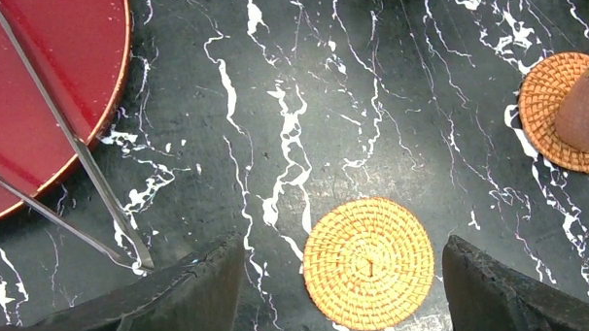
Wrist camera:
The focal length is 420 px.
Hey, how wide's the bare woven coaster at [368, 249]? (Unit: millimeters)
Somewhere near 99 mm.
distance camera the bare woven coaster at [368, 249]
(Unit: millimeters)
Estimated at 318 mm.
